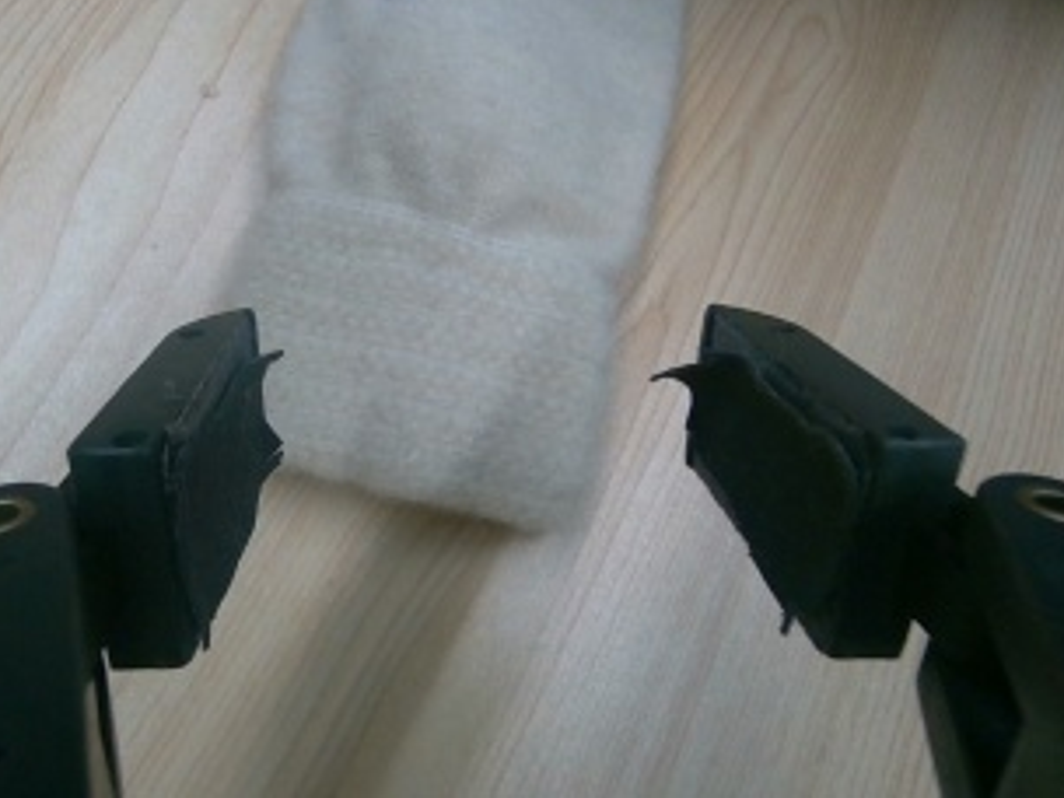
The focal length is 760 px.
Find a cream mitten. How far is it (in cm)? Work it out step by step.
Position in the image: (477, 71)
Endpoints: (266, 175), (636, 249)
Size in the image = √((636 - 266)² + (249 - 175)²) = 377 px
Real size ≈ 7.8 cm
Distance from the camera = focal length × real size / size in the image = 760 × 7.8 / 377 = 15.7 cm
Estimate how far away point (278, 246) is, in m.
0.14
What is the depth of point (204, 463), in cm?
8.1
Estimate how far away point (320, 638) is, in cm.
13.8
